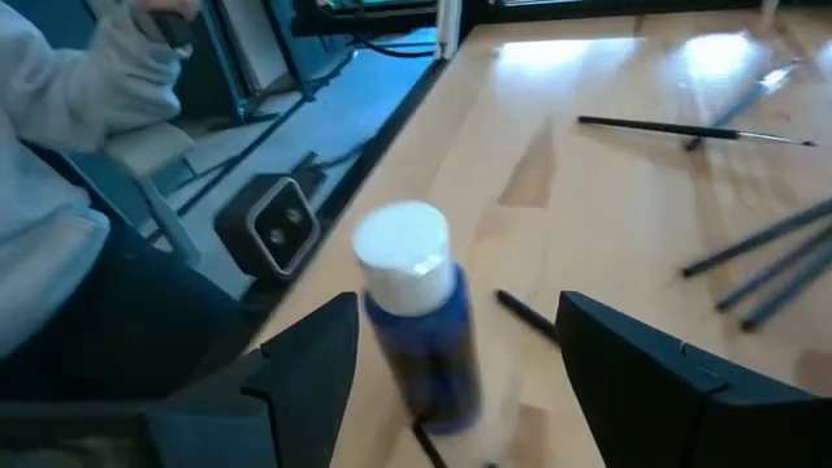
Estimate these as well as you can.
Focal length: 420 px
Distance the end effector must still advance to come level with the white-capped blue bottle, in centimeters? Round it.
1 centimeter.
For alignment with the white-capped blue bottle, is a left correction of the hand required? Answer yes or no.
Yes.
